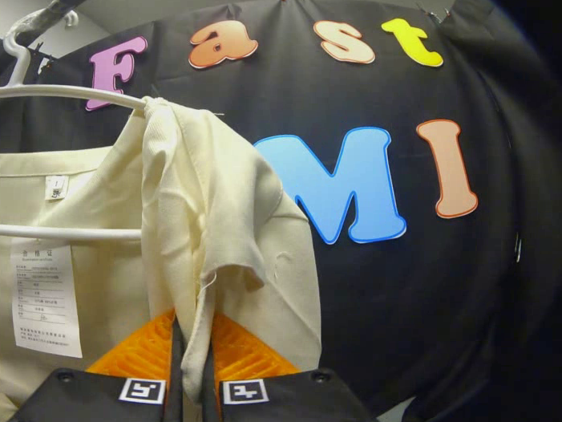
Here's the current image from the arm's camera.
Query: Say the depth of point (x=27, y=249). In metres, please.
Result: Approximately 0.132 m
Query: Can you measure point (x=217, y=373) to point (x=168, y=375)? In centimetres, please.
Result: Approximately 1.9 cm
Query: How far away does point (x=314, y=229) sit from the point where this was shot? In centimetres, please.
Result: Approximately 57.5 cm
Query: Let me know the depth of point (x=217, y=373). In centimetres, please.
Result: Approximately 8.1 cm
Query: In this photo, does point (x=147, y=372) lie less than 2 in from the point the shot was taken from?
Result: No
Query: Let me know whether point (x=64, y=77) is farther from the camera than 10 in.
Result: Yes
